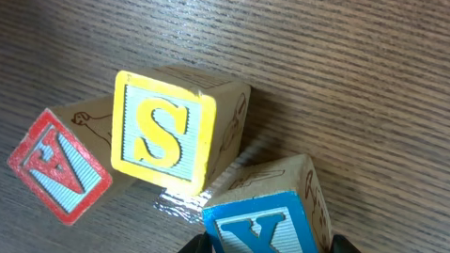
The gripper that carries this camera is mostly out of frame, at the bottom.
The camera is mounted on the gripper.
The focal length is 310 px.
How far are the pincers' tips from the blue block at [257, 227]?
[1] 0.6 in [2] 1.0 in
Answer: [1]
